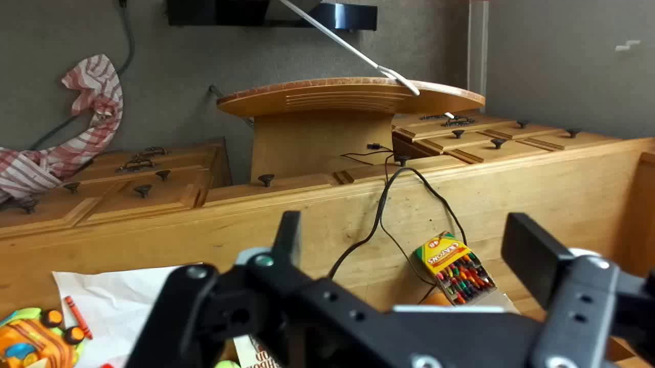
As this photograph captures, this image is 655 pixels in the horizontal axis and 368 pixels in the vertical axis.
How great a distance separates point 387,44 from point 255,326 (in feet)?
4.54

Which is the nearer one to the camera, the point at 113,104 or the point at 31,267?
the point at 31,267

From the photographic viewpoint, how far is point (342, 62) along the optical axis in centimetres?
127.6

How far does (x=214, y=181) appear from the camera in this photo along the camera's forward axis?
2.997ft

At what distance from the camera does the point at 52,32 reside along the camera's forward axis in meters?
1.09

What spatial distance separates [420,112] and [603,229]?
455 mm

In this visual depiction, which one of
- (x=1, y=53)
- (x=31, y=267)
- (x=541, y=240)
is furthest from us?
(x=1, y=53)

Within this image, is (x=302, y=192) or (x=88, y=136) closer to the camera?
(x=302, y=192)

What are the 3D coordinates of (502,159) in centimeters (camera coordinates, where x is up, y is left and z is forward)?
(4.9, -32.2, 70.1)

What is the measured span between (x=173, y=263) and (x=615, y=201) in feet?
2.79

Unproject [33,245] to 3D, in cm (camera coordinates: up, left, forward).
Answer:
(-8.9, 44.0, 55.7)

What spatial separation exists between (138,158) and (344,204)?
2.416 ft

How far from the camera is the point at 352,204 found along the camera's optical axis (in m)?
0.64

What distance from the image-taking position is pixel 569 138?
81.1 cm

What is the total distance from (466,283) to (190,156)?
2.592 ft

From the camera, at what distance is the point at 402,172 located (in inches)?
25.90

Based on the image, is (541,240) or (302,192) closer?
(541,240)

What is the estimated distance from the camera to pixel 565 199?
29.03 inches

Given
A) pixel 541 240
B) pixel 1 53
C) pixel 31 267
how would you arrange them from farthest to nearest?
1. pixel 1 53
2. pixel 31 267
3. pixel 541 240

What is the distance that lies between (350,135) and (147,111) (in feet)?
2.26

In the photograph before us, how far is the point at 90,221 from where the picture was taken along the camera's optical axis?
1.940ft

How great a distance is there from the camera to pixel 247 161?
1.31 meters

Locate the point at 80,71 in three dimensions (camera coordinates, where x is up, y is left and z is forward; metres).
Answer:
(0.336, 0.738, 1.110)
